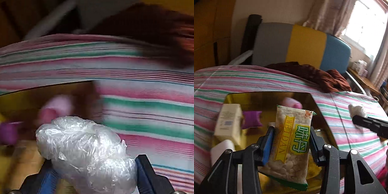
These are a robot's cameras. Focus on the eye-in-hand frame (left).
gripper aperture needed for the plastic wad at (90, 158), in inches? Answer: 1.5
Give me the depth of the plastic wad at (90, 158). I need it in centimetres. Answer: 9.9
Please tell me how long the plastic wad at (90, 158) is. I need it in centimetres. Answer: 6.4
